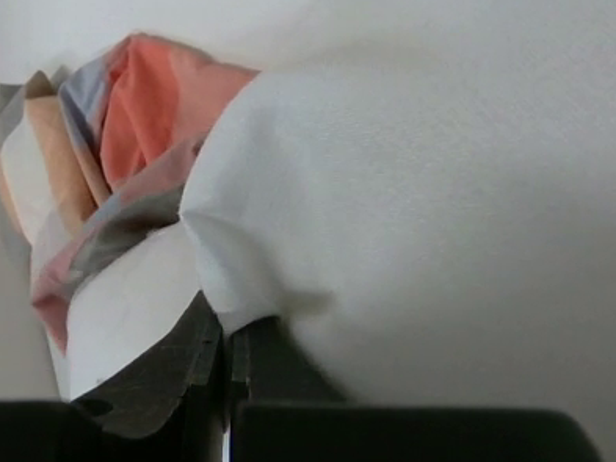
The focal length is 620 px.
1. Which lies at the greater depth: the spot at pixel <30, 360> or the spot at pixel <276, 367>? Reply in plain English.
The spot at pixel <30, 360>, by depth.
